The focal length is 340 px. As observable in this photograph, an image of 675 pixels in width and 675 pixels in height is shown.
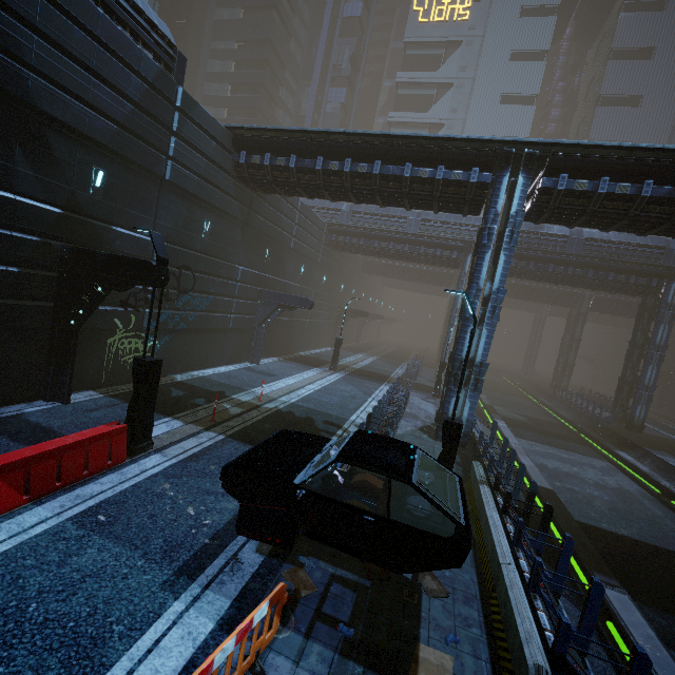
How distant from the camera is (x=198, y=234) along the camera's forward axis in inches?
627

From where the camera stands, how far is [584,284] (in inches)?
1021

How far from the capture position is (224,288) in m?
18.3

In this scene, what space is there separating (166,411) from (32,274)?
559 centimetres

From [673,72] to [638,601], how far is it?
212ft

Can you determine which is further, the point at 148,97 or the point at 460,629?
the point at 148,97

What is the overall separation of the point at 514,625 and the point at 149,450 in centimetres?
861

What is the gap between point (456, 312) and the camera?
1102 inches

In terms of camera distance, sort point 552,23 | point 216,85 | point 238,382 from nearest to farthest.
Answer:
1. point 238,382
2. point 216,85
3. point 552,23

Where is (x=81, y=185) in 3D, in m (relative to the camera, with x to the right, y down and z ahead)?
(-8.07, -4.81, 10.65)

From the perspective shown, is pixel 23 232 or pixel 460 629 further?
pixel 23 232

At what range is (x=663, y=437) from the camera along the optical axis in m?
25.3

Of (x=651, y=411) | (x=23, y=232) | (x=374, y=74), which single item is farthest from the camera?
(x=374, y=74)

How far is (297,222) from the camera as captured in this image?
24906 millimetres

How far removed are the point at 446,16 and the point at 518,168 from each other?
55351 millimetres

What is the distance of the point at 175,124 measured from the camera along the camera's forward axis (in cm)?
1323

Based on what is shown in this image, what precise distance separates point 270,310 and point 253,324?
1.50m

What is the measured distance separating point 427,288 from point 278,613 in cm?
5668

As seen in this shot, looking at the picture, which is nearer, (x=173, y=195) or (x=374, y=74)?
(x=173, y=195)

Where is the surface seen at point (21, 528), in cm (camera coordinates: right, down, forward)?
(-532, 323, 569)

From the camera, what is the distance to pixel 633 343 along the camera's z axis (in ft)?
87.7

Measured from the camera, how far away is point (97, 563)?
17.5ft

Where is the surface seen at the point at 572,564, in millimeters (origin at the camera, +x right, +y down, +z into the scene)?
(6361, 6161, 9148)
